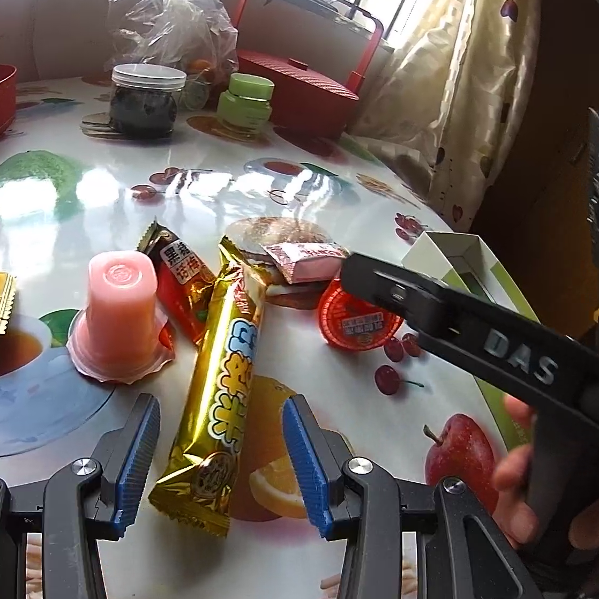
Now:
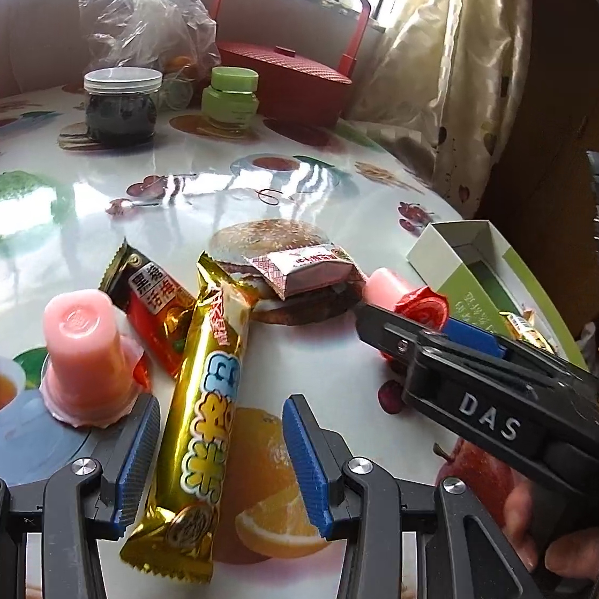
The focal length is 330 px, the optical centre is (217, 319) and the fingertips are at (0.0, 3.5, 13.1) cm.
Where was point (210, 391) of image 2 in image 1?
[234, 351]
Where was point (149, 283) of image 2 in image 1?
[179, 257]
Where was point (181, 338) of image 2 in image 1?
[203, 309]
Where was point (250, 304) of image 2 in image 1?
[265, 284]
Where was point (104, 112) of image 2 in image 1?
[129, 105]
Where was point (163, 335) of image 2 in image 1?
[188, 305]
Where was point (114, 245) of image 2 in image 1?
[141, 224]
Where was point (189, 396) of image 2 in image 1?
[214, 355]
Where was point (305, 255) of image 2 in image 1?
[312, 249]
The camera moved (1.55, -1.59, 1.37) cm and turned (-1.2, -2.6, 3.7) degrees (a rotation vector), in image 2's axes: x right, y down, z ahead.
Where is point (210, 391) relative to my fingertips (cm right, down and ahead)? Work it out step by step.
Same point in image 1: (234, 351)
Lens distortion: small
With the camera's turn undone = (234, 351) rotated by (1.2, 2.6, -3.7) degrees = (251, 342)
Parallax in y = 342 - 391 = -49 px
Pixels from centre = 342 - 319 = 23 px
Depth = (focal length · move down - pixels from centre · move ahead) / parallax = (330 · (-1.59) - 23 · 1.37) / (-49) = (-524.7 - 31.51) / (-49) = -556.21 / (-49) = 11.4 cm
Right of the camera = (x - centre x) · depth / focal length = (210 - 217) · 11.4 / 330 = -0.2 cm
Down from the camera = (y - centre y) · depth / focal length = (391 - 319) · 11.4 / 330 = 2.5 cm
From the fingertips = (right, down, depth) - fingertips = (-0.2, 2.5, 11.4) - (0.0, 3.5, 13.1) = (-0.2, -1.0, -1.7) cm
If I closed now, would that point be between the fingertips? maybe
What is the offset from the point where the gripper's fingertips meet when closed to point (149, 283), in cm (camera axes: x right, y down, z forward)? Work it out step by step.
Same point in image 1: (179, 257)
Lens distortion: small
With the camera's turn undone = (179, 257) rotated by (1.2, 2.6, -3.7) degrees = (190, 252)
Parallax in x = 190 - 149 = 41 px
Pixels from centre = 190 - 217 = -27 px
Depth = (focal length · move right - pixels from centre · move ahead) / parallax = (330 · 1.55 - (-27) · 1.37) / 41 = (511.5 - (-36.99)) / 41 = 548.49 / 41 = 13.4 cm
Right of the camera = (x - centre x) · depth / focal length = (149 - 217) · 13.4 / 330 = -2.8 cm
Down from the camera = (y - centre y) · depth / focal length = (283 - 319) · 13.4 / 330 = -1.5 cm
From the fingertips = (right, down, depth) - fingertips = (-2.8, -1.5, 13.4) - (0.0, 3.5, 13.1) = (-2.8, -5.0, 0.3) cm
If I closed now, would that point be between the fingertips? no
